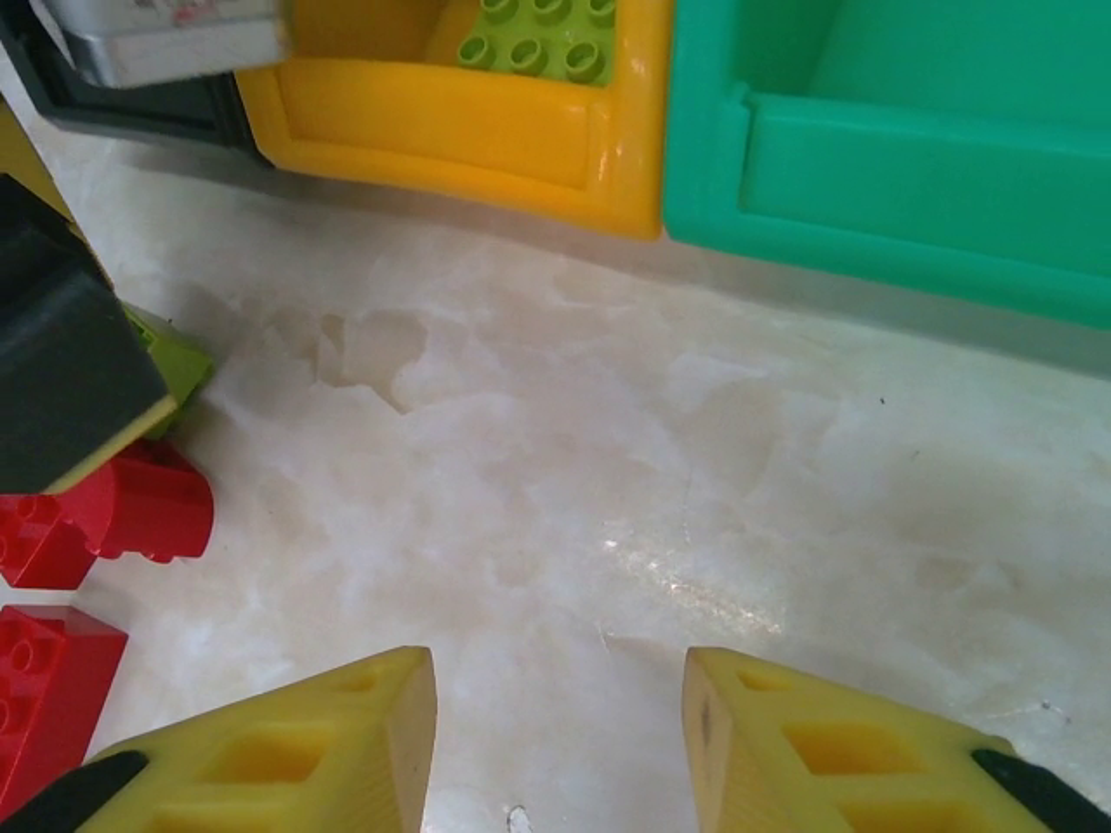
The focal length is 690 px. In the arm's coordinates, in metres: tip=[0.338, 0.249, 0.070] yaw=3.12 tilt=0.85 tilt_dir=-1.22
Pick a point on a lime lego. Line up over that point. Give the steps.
Lime lego: at (539, 37)
Spot straight below the gripper: (664, 670)
Offset right in the image ≈ -0.015 m
Offset up in the image ≈ 0.152 m
Image right, in the arm's axes = (cos(yaw), sin(yaw)) = (cos(3.12), sin(3.12)) = (-1.000, 0.022)
Image up, in the arm's axes = (-sin(yaw), cos(yaw)) = (-0.022, -1.000)
Move = offset right · image right + offset up · image up = -0.015 · (-1.000, 0.022) + 0.152 · (-0.022, -1.000) = (0.012, -0.152) m
New position = tip + move = (0.338, 0.249) + (0.012, -0.152) = (0.350, 0.097) m
Length of the move = √(0.012² + (-0.152)²) = 0.152 m
Lined up already (within 0.02 m)? 0.152 ≥ 0.02, so no
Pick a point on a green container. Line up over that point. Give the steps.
Green container: at (886, 157)
Spot straight below the gripper: (664, 670)
Offset right in the image ≈ 0.053 m
Offset up in the image ≈ 0.080 m
Image right, in the arm's axes = (cos(yaw), sin(yaw)) = (cos(3.12), sin(3.12)) = (-1.000, 0.022)
Image up, in the arm's axes = (-sin(yaw), cos(yaw)) = (-0.022, -1.000)
Move = offset right · image right + offset up · image up = 0.053 · (-1.000, 0.022) + 0.080 · (-0.022, -1.000) = (-0.055, -0.079) m
New position = tip + move = (0.338, 0.249) + (-0.055, -0.079) = (0.283, 0.170) m
Length of the move = √((-0.055)² + (-0.079)²) = 0.096 m
Lined up already (within 0.02 m)? 0.096 ≥ 0.02, so no
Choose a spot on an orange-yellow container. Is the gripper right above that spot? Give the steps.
Orange-yellow container: at (469, 129)
Spot straight below the gripper: (664, 670)
Offset right in the image ≈ -0.024 m
Offset up in the image ≈ 0.111 m
Image right, in the arm's axes = (cos(yaw), sin(yaw)) = (cos(3.12), sin(3.12)) = (-1.000, 0.022)
Image up, in the arm's axes = (-sin(yaw), cos(yaw)) = (-0.022, -1.000)
Move = offset right · image right + offset up · image up = -0.024 · (-1.000, 0.022) + 0.111 · (-0.022, -1.000) = (0.022, -0.112) m
New position = tip + move = (0.338, 0.249) + (0.022, -0.112) = (0.360, 0.137) m
Length of the move = √(0.022² + (-0.112)²) = 0.114 m
Lined up (within 0.02 m)? 0.114 ≥ 0.02, so no
